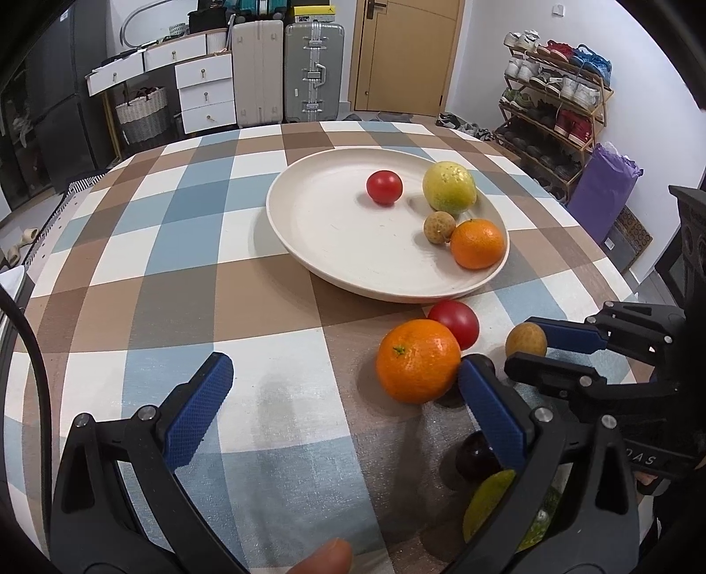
### Measure the straight-line distance from point column 203, row 335 to point column 315, row 226. Measure in centimeters. Number only.
12.0

### point column 374, row 104 further from lens than point column 536, row 85
Yep.

### Compute the norm of the vector from point column 158, row 286 to point column 536, row 85. Measure in centimeters. Number only.
191.4

### If I drew a straight line from point column 374, row 104 to point column 383, row 97, how long would it be? Measure in centimeters. Number only.
11.9

